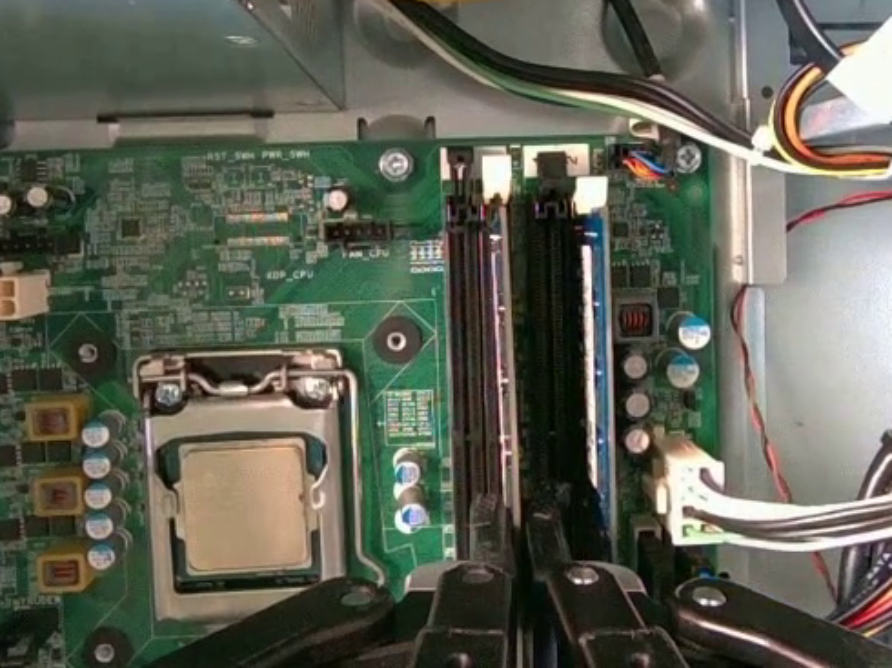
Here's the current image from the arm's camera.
The real-world width of the processor is close to 0.03m.
In this image, the depth of the processor is roughly 0.17m.
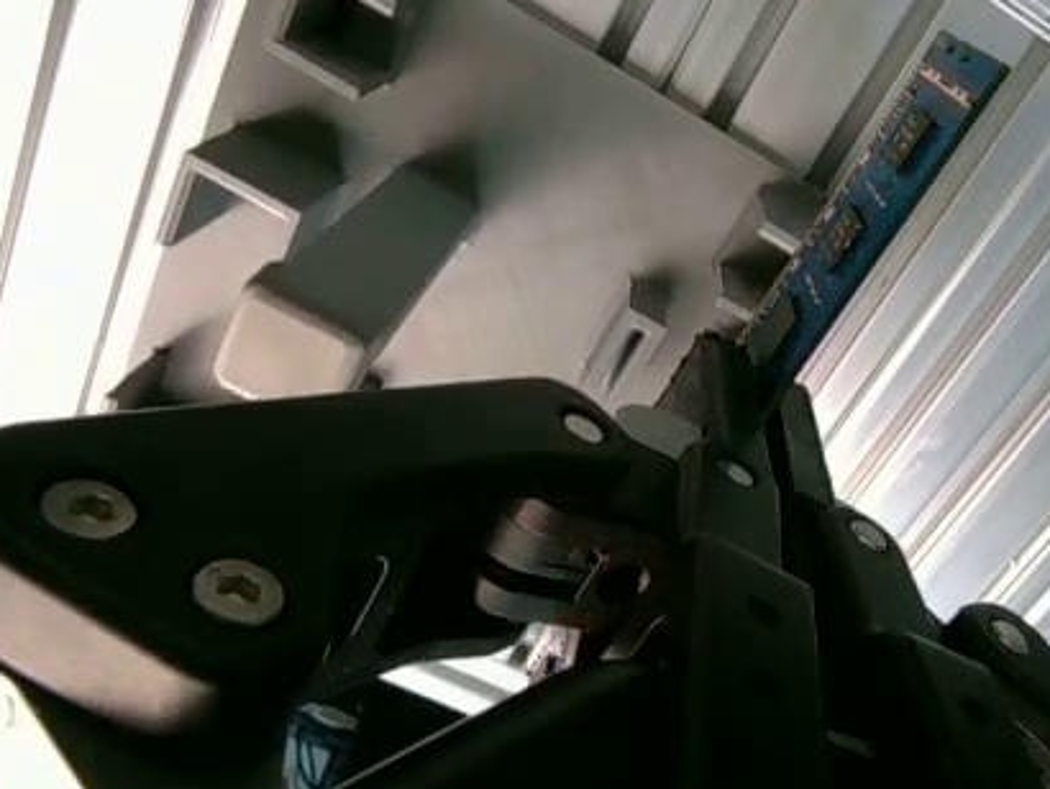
In this image, the depth of the ram is roughly 0.15m.
